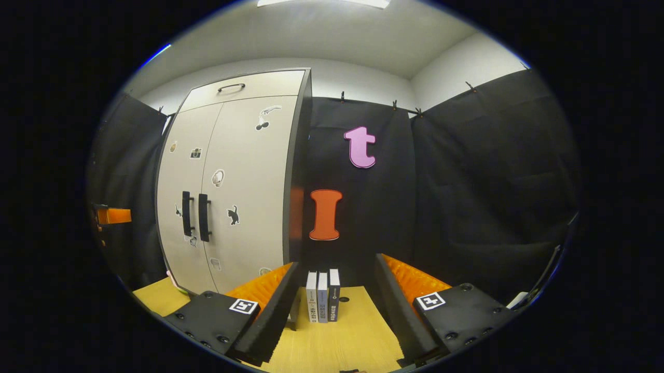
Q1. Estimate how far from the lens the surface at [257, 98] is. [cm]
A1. Close to 40 cm.

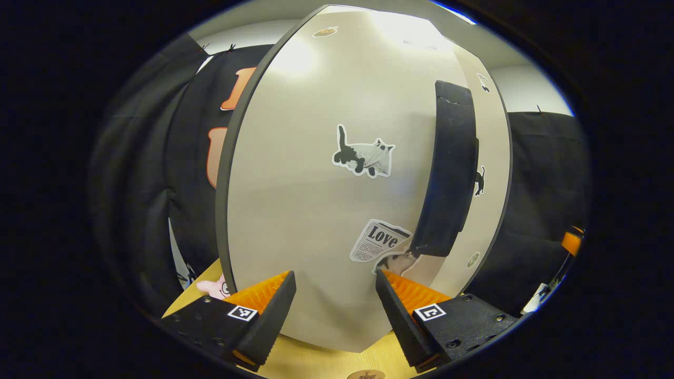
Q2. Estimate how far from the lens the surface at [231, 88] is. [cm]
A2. Close to 54 cm.

